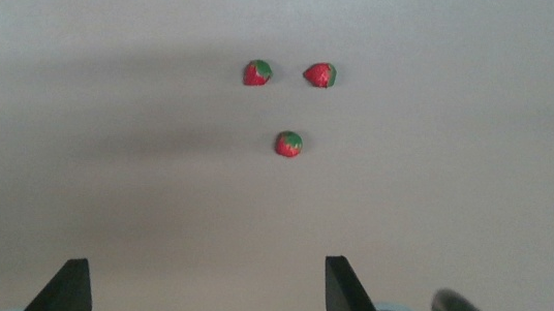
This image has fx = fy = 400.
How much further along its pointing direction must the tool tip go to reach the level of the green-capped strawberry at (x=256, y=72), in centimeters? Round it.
~33 centimeters.
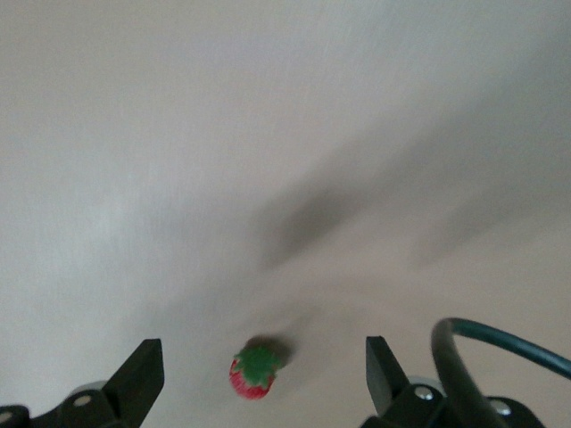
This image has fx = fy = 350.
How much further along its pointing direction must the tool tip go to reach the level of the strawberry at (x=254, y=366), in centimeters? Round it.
~6 centimeters.
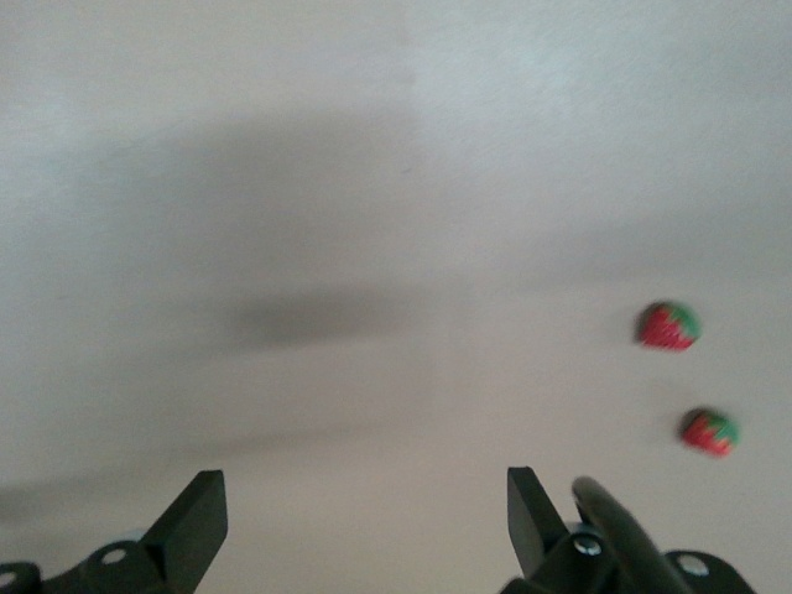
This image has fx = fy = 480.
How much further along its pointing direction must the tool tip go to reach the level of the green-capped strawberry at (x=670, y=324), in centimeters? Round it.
~16 centimeters.
